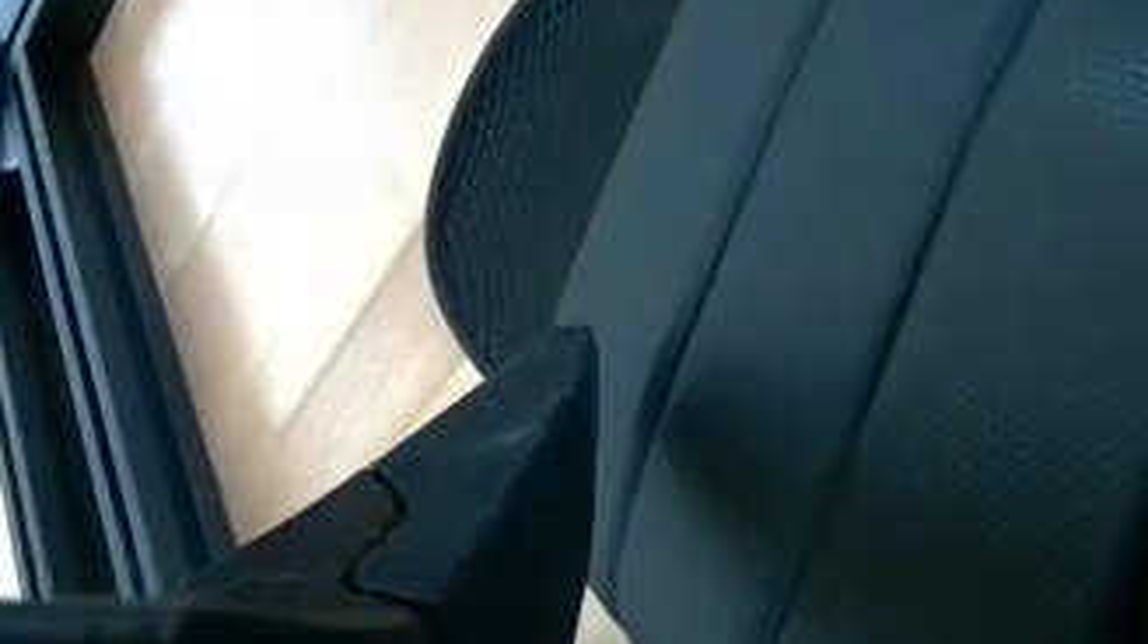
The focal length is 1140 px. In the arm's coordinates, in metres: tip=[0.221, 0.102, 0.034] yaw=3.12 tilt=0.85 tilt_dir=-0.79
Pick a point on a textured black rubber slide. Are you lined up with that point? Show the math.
Textured black rubber slide: at (1104, 208)
Going straight down, the gripper lands at: (759, 379)
Error right in the image ≈ 0.039 m
Error up in the image ≈ 0.010 m
Image right, in the arm's axes = (cos(yaw), sin(yaw)) = (cos(3.12), sin(3.12)) = (-1.000, 0.022)
Image up, in the arm's axes = (-sin(yaw), cos(yaw)) = (-0.022, -1.000)
Move = error right · image right + error up · image up = 0.039 · (-1.000, 0.022) + 0.010 · (-0.022, -1.000) = (-0.039, -0.009) m
Target = tip + move = (0.221, 0.102) + (-0.039, -0.009) = (0.182, 0.093) m
Length of the move = √((-0.039)² + (-0.009)²) = 0.040 m
Lined up (within 0.02 m)? 0.040 ≥ 0.02, so no
